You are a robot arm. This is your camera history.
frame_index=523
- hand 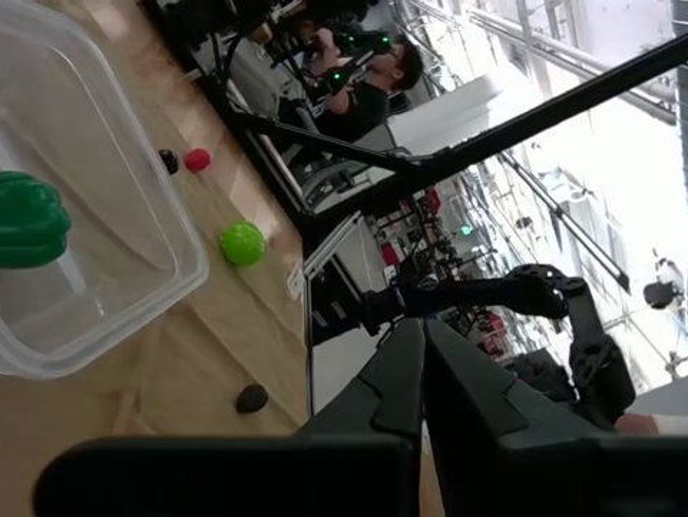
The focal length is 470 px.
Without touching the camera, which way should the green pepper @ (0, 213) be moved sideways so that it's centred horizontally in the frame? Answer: right
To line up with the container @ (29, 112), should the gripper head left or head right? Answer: left
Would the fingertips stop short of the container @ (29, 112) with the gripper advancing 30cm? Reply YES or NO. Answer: NO
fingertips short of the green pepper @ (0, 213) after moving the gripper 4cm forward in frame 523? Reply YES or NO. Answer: YES
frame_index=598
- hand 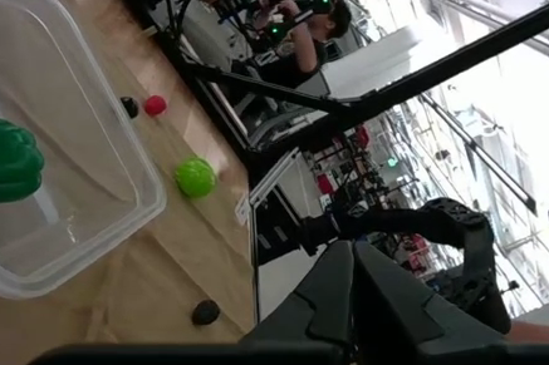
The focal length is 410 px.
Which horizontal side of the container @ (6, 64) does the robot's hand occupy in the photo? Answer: right
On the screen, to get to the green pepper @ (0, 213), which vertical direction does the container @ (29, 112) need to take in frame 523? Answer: down
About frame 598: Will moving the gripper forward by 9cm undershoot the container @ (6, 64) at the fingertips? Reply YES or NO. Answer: YES
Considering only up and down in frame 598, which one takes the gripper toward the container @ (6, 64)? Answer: up
